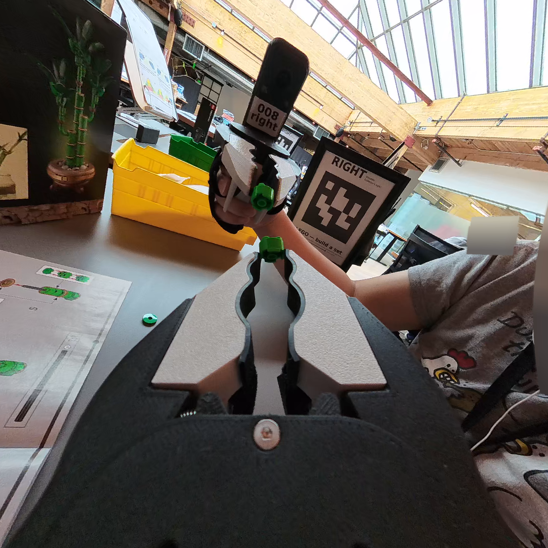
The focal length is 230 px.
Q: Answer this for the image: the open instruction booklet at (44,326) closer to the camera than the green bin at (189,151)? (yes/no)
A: Yes.
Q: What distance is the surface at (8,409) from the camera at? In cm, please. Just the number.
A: 15.9
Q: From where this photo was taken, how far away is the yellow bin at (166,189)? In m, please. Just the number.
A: 0.419
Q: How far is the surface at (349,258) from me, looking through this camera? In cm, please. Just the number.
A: 69.5
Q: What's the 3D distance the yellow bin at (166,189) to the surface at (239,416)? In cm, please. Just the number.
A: 45.2
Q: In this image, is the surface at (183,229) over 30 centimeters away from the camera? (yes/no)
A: Yes.
